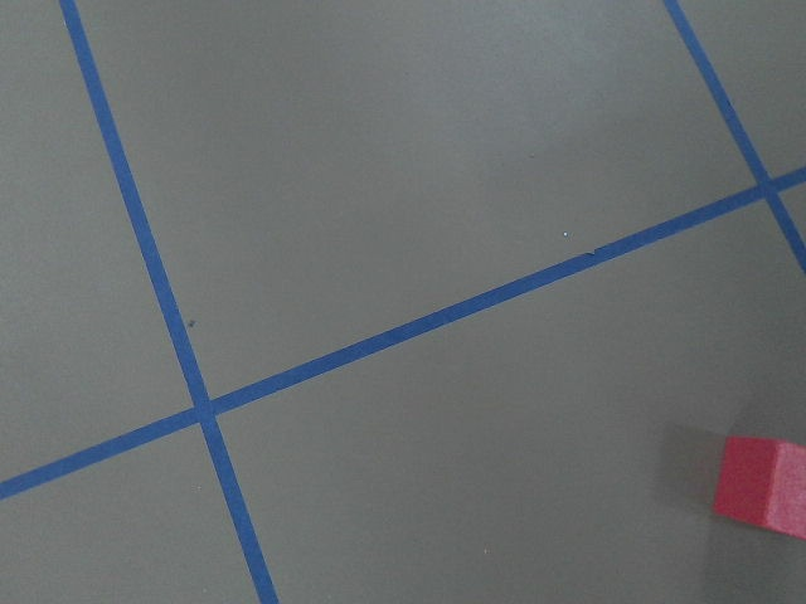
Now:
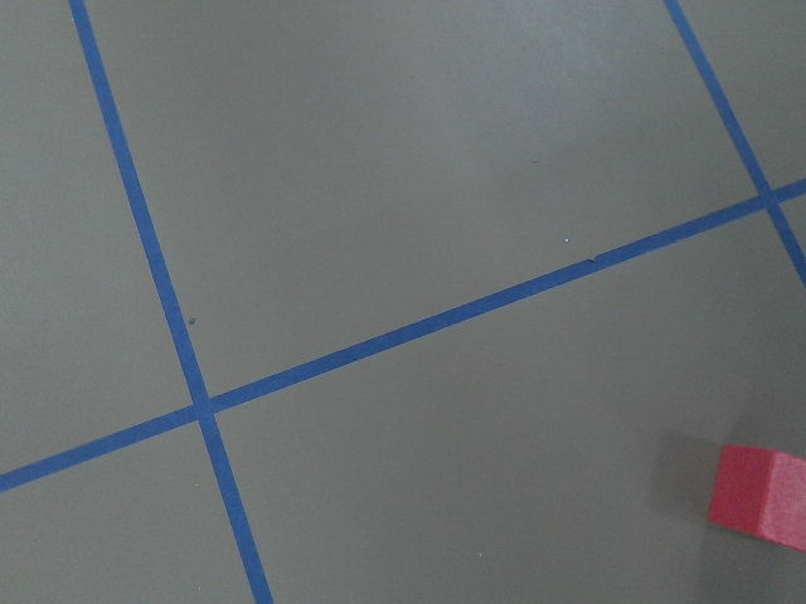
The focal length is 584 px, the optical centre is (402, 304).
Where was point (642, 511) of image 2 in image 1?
[647, 504]
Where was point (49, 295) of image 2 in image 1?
[47, 300]
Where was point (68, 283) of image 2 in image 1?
[66, 288]
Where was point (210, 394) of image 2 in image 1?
[211, 396]
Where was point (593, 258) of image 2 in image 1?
[593, 252]
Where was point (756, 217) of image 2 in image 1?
[755, 206]
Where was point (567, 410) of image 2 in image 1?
[570, 405]
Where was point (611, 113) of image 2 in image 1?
[608, 106]
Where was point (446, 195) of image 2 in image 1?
[444, 191]
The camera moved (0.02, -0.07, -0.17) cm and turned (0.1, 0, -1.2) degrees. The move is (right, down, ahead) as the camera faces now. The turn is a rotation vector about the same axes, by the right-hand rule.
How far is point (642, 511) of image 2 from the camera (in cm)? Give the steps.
In image 1: (647, 504)
Lens distortion: small
Without the rotation = (647, 504) rotated by (-0.1, 0, 1.2) degrees = (643, 510)
Shift in x = 643 - 642 = 1 px, too small to triangulate
Estimated depth ~ 36.8 cm
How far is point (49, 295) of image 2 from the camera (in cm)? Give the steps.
In image 1: (47, 300)
Lens distortion: small
Without the rotation = (47, 300) rotated by (-0.1, 0, 1.2) degrees = (47, 294)
Shift in x = 47 - 49 = -2 px, too small to triangulate
Estimated depth ~ 37.7 cm
